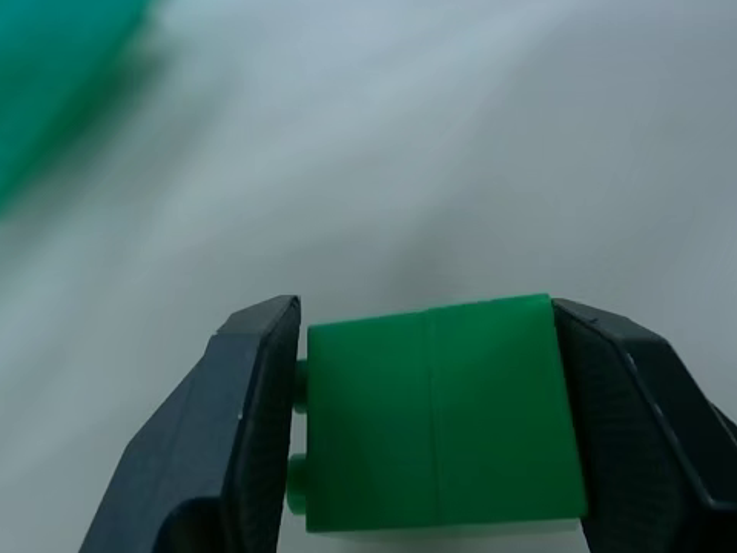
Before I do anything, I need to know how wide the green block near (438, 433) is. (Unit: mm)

37 millimetres

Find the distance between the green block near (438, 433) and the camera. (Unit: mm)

The camera is 83 millimetres from the green block near (438, 433).

